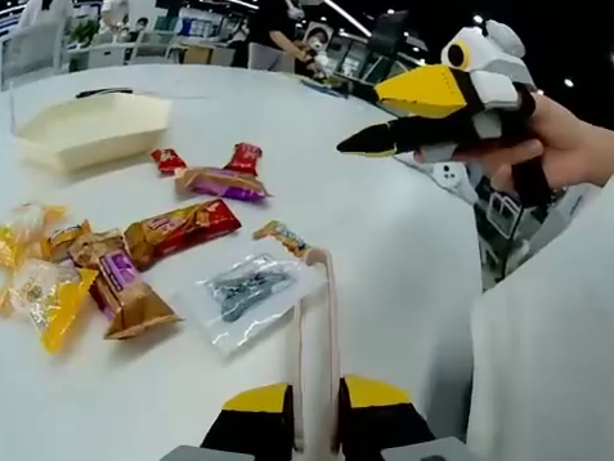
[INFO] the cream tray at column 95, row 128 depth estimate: 249 millimeters
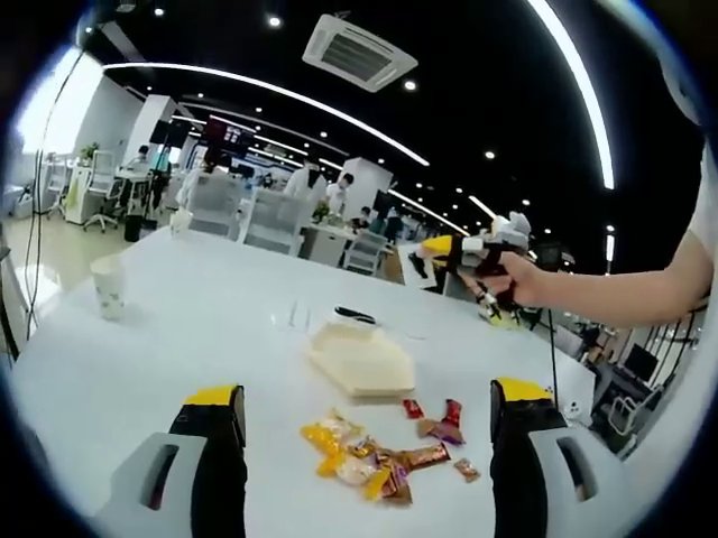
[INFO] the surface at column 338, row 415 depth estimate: 277 millimeters
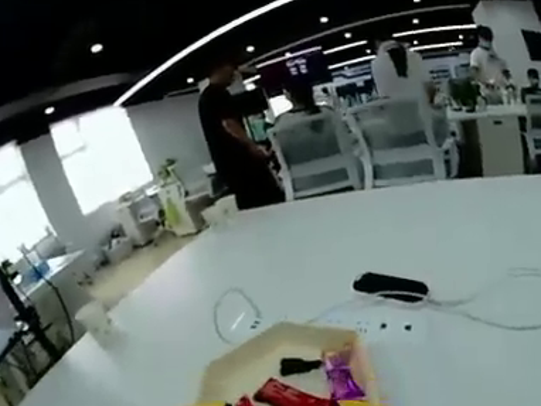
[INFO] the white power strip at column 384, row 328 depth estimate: 328 millimeters
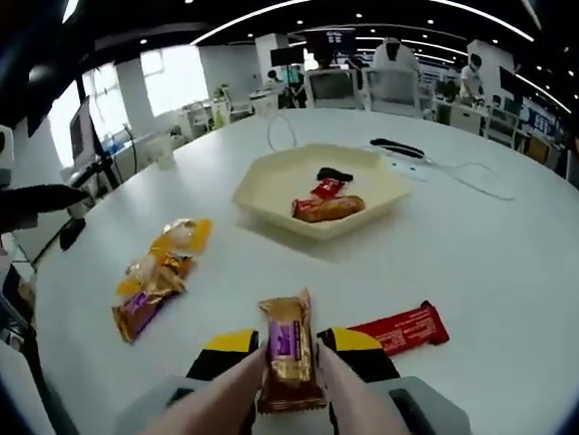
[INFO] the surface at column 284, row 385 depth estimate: 79 millimeters
